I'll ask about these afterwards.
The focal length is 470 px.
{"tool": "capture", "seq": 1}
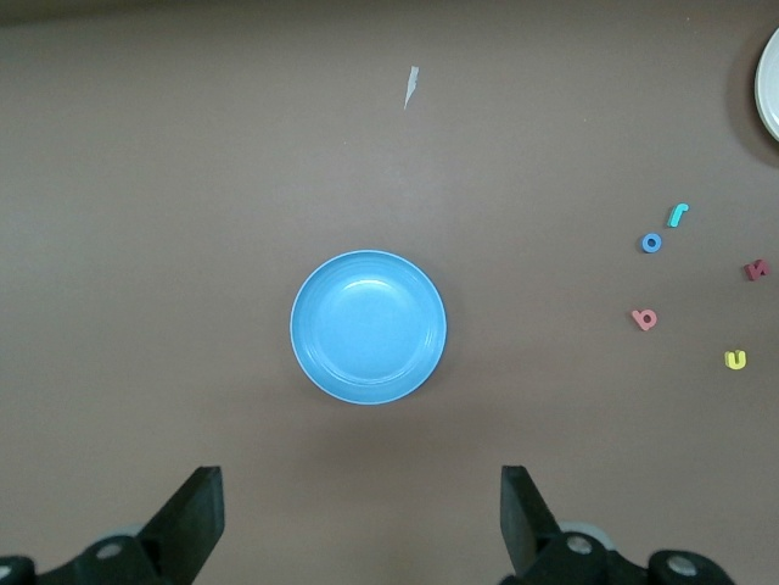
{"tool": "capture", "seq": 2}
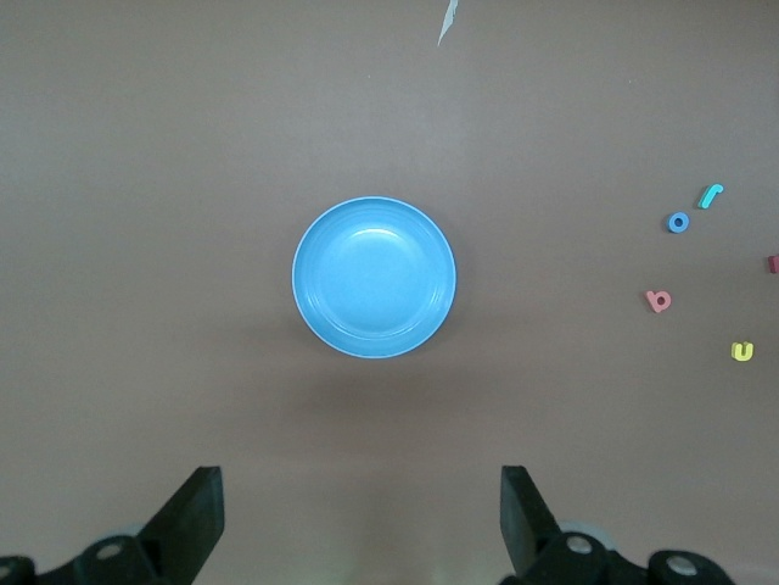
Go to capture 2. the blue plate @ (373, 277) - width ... 20 centimeters
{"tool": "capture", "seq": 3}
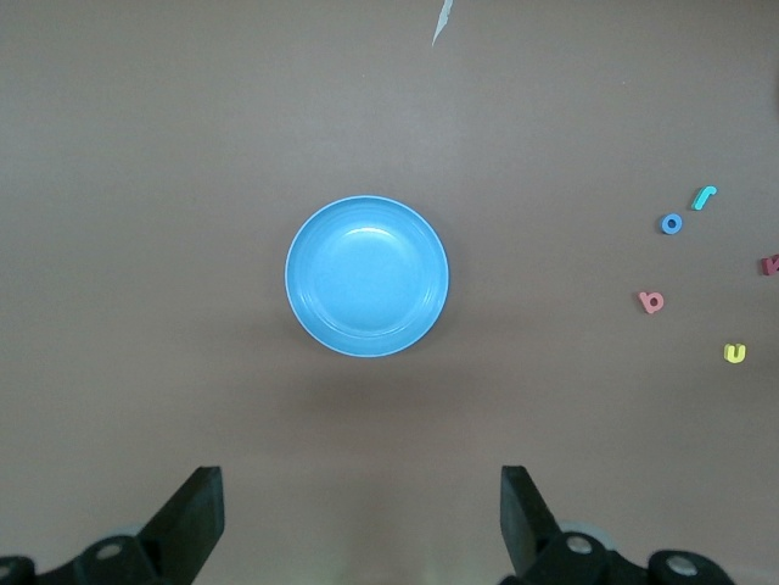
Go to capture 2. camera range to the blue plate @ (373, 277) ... 59 centimeters
